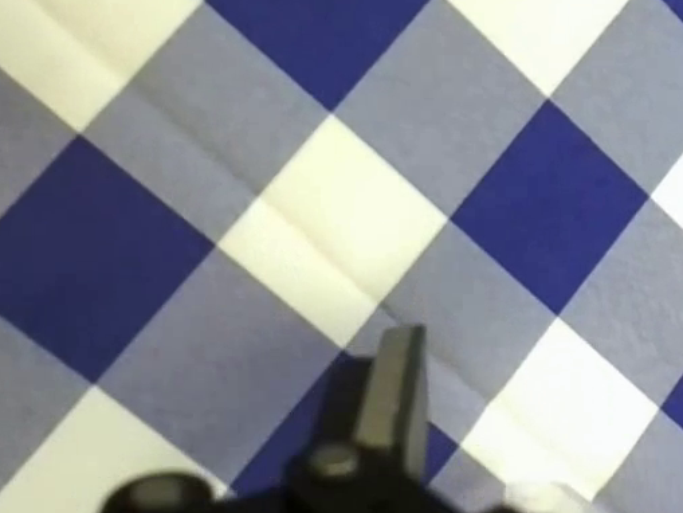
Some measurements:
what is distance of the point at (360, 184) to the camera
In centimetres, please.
The camera is 26.1 centimetres from the point at (360, 184).

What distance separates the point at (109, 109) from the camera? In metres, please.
0.253 metres or so.

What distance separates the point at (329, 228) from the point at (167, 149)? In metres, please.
I get 0.044 metres.

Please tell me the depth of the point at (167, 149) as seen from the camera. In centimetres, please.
Roughly 25.5 centimetres.

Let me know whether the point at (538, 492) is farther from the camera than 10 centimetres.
Yep

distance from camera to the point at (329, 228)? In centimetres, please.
Close to 26.0 centimetres.

